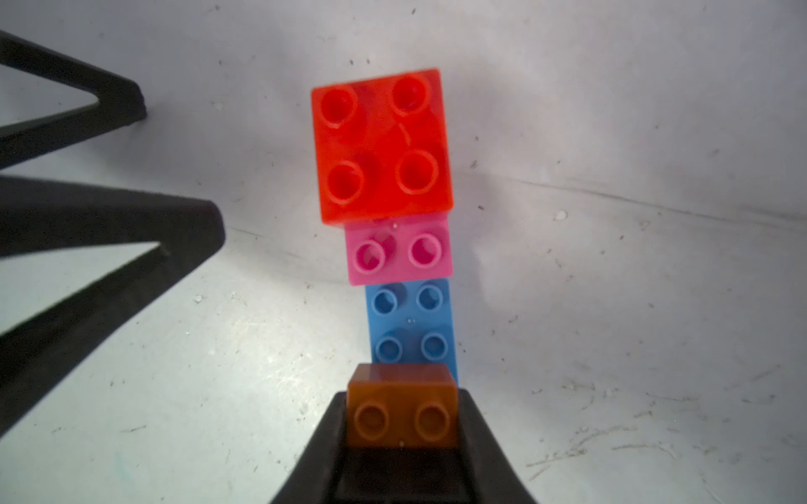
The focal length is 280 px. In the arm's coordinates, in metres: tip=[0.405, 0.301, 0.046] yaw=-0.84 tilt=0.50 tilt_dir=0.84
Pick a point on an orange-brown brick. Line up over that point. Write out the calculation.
Orange-brown brick: at (402, 397)
Where the gripper would land: (400, 407)
Gap right in the picture ≈ 0.002 m
Gap up in the picture ≈ 0.011 m
Picture right, in the arm's axes = (cos(yaw), sin(yaw)) = (cos(-0.84), sin(-0.84)) = (0.667, -0.745)
Picture up, in the arm's axes = (-sin(yaw), cos(yaw)) = (0.745, 0.667)
Move = gap right × picture right + gap up × picture up = 0.002 × (0.667, -0.745) + 0.011 × (0.745, 0.667) = (0.010, 0.006) m
Target = tip + move = (0.405, 0.301) + (0.010, 0.006) = (0.415, 0.307) m
Distance to move = √(0.010² + 0.006²) = 0.012 m
Lined up before moving (within 0.02 m)? 0.012 < 0.02, so yes
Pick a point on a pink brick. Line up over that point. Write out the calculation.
Pink brick: at (399, 249)
Where the gripper would land: (400, 407)
Gap right in the picture ≈ -0.001 m
Gap up in the picture ≈ 0.049 m
Picture right, in the arm's axes = (cos(yaw), sin(yaw)) = (cos(-0.84), sin(-0.84)) = (0.667, -0.745)
Picture up, in the arm's axes = (-sin(yaw), cos(yaw)) = (0.745, 0.667)
Move = gap right × picture right + gap up × picture up = -0.001 × (0.667, -0.745) + 0.049 × (0.745, 0.667) = (0.036, 0.033) m
Target = tip + move = (0.405, 0.301) + (0.036, 0.033) = (0.441, 0.334) m
Distance to move = √(0.036² + 0.033²) = 0.049 m
Lined up before moving (within 0.02 m)? 0.049 ≥ 0.02, so no
